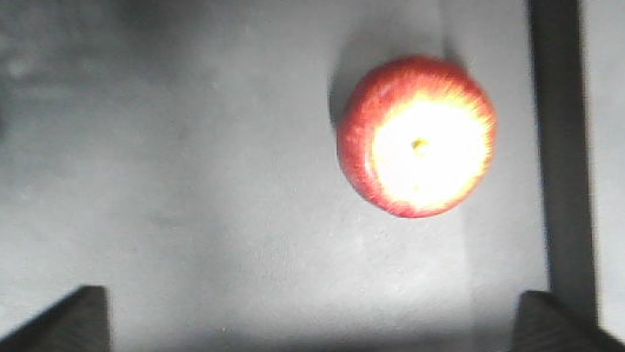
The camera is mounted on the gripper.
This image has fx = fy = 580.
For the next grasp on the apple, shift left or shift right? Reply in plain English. With the gripper as reference, the apple sits to the right.
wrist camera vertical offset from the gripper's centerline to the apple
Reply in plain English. In the end effector frame, the vertical misalignment between the approach axis and the apple is 4 millimeters up.
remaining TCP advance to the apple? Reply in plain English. To be level with the apple, the gripper must still advance 143 millimeters.
